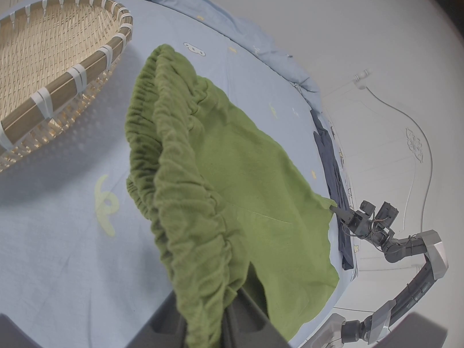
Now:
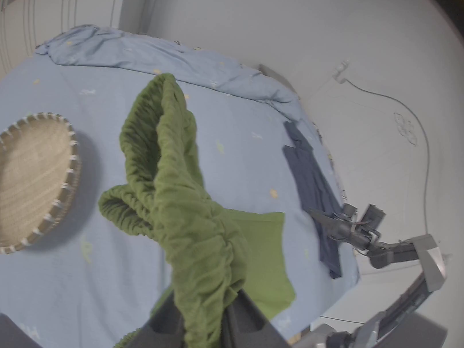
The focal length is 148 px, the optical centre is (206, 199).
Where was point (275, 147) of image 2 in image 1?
[308, 131]
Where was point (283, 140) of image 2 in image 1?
[312, 126]
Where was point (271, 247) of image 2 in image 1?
[321, 227]
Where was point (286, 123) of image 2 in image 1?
[312, 111]
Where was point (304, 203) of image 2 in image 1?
[331, 190]
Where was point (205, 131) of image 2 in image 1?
[258, 90]
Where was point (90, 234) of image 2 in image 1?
[115, 177]
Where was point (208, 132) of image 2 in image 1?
[261, 92]
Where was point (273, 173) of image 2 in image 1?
[311, 153]
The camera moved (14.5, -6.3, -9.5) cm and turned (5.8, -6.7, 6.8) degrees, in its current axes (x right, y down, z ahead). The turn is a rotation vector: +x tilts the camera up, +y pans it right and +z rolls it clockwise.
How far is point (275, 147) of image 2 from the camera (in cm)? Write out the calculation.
Match in image 1: (308, 131)
Lens distortion: too large to triangulate
Estimated depth ≈ 55.7 cm
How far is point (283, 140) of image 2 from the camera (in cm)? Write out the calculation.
Match in image 1: (312, 126)
Lens distortion: too large to triangulate
Estimated depth ≈ 61.1 cm
